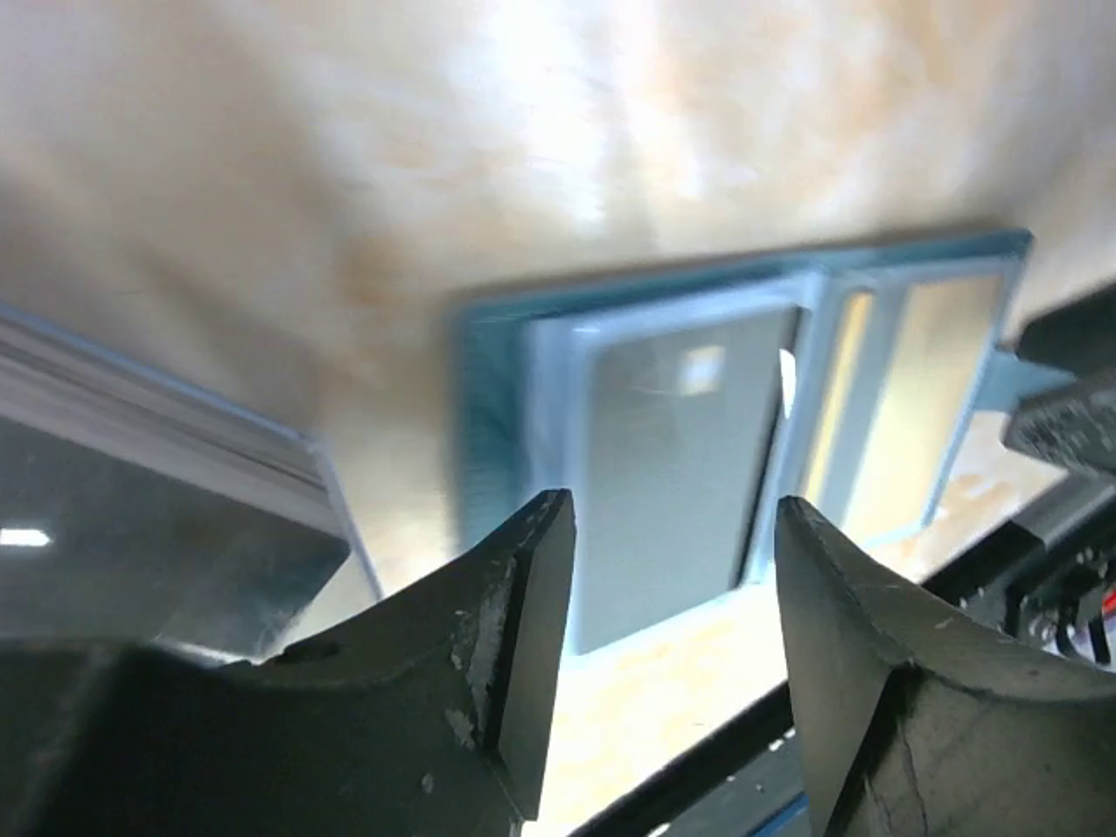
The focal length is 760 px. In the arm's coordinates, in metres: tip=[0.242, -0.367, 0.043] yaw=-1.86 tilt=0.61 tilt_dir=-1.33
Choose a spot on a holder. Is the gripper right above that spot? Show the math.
Holder: at (510, 375)
Where the gripper would land: (624, 469)
Gap right in the picture ≈ -0.020 m
Gap up in the picture ≈ 0.025 m
Picture right, in the arm's axes = (cos(yaw), sin(yaw)) = (cos(-1.86), sin(-1.86)) = (-0.285, -0.958)
Picture up, in the arm's axes = (-sin(yaw), cos(yaw)) = (0.958, -0.285)
Move = gap right × picture right + gap up × picture up = -0.020 × (-0.285, -0.958) + 0.025 × (0.958, -0.285) = (0.030, 0.012) m
New position = tip + move = (0.242, -0.367) + (0.030, 0.012) = (0.272, -0.355) m
Distance to move = √(0.030² + 0.012²) = 0.032 m
Lined up (within 0.02 m)? 0.032 ≥ 0.02, so no
